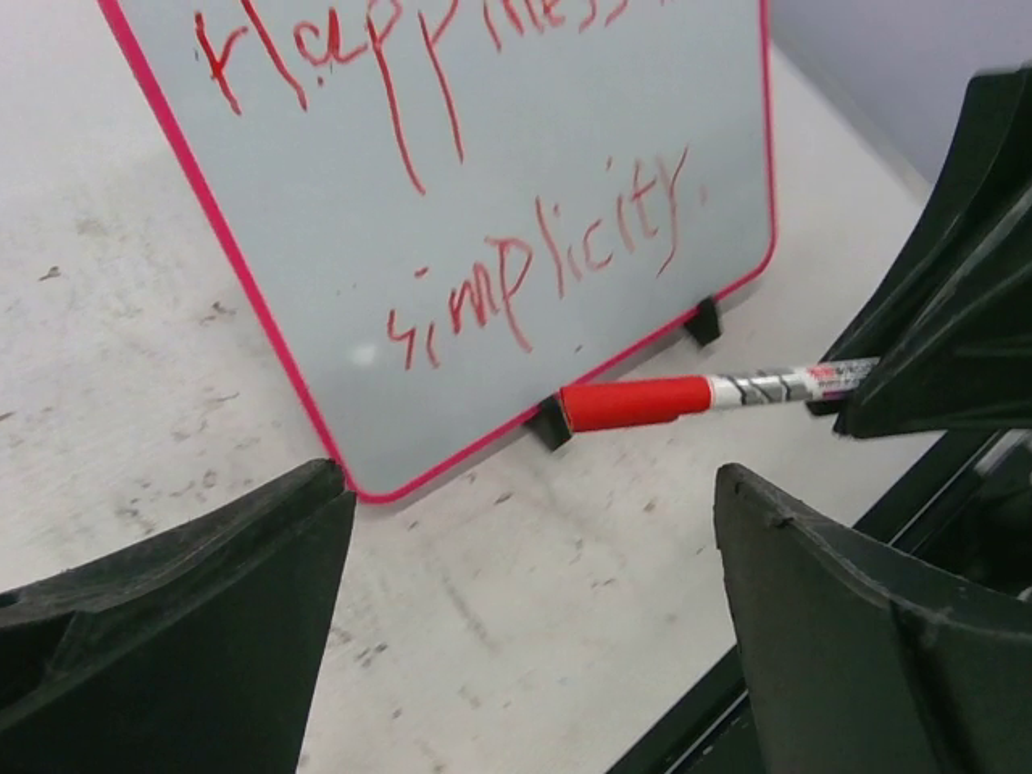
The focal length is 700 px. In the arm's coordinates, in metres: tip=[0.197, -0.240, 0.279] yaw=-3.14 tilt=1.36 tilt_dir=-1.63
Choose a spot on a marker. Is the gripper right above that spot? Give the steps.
Marker: at (613, 403)
Going straight down, the gripper lands at: (402, 637)
Offset right in the image ≈ 0.026 m
Offset up in the image ≈ 0.028 m
Image right, in the arm's axes = (cos(yaw), sin(yaw)) = (cos(-3.14), sin(-3.14)) = (-1.000, -0.002)
Image up, in the arm's axes = (-sin(yaw), cos(yaw)) = (0.002, -1.000)
Move = offset right × image right + offset up × image up = 0.026 × (-1.000, -0.002) + 0.028 × (0.002, -1.000) = (-0.026, -0.028) m
Target = tip + move = (0.197, -0.240) + (-0.026, -0.028) = (0.171, -0.268) m
Length of the move = √((-0.026)² + (-0.028)²) = 0.038 m
Lined up (within 0.02 m)? 0.038 ≥ 0.02, so no
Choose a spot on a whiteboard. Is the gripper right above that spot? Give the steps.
Whiteboard: at (481, 168)
Going straight down, the gripper lands at: (402, 637)
Offset right in the image ≈ 0.002 m
Offset up in the image ≈ 0.207 m
Image right, in the arm's axes = (cos(yaw), sin(yaw)) = (cos(-3.14), sin(-3.14)) = (-1.000, -0.002)
Image up, in the arm's axes = (-sin(yaw), cos(yaw)) = (0.002, -1.000)
Move = offset right × image right + offset up × image up = 0.002 × (-1.000, -0.002) + 0.207 × (0.002, -1.000) = (-0.002, -0.207) m
Target = tip + move = (0.197, -0.240) + (-0.002, -0.207) = (0.195, -0.447) m
Length of the move = √((-0.002)² + (-0.207)²) = 0.207 m
Lined up (within 0.02 m)? 0.207 ≥ 0.02, so no
